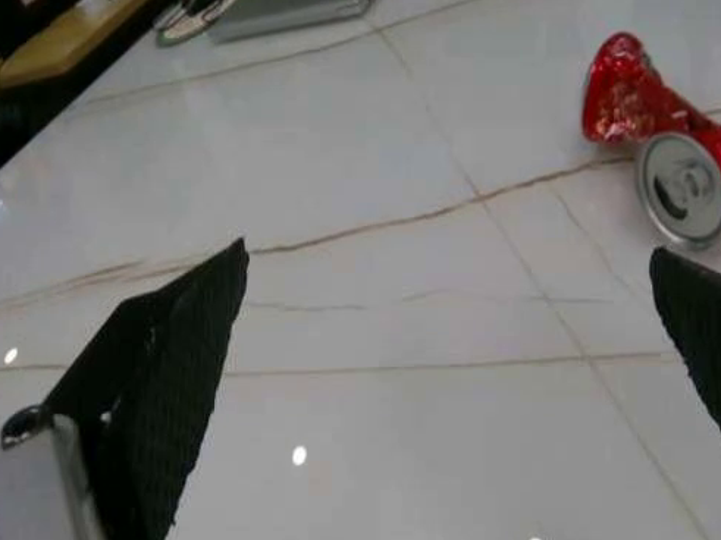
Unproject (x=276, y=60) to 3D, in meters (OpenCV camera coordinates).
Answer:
(-0.111, -0.210, 0.639)

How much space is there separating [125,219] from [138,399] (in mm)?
526

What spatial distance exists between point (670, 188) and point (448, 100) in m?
0.22

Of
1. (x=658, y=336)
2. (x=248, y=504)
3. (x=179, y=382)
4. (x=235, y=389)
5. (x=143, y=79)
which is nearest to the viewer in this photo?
(x=179, y=382)

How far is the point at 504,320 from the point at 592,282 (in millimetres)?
52

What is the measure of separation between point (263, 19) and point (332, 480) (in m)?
0.59

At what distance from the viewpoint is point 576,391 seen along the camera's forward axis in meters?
0.23

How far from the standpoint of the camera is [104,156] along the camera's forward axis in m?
0.69

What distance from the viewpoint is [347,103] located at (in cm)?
49.4

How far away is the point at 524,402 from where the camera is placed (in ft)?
0.79

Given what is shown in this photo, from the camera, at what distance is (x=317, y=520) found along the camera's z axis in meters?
0.25

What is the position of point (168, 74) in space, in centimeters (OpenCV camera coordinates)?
(-31.0, -23.9, 78.8)

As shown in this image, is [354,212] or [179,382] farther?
[354,212]

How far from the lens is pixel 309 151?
0.47m

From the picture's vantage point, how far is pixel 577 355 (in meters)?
0.24

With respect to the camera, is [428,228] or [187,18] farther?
[187,18]

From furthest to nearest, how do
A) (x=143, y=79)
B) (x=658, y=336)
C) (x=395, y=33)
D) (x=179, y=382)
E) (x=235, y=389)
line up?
(x=143, y=79)
(x=395, y=33)
(x=235, y=389)
(x=658, y=336)
(x=179, y=382)

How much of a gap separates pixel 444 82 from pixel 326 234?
0.539 ft

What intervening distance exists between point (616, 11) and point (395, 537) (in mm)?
379

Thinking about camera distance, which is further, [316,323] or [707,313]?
[316,323]

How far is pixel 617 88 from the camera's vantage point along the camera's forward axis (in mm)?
277

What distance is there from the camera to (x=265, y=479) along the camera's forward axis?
0.28 m

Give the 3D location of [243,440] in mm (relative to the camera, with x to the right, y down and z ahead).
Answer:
(-72, 79, 304)
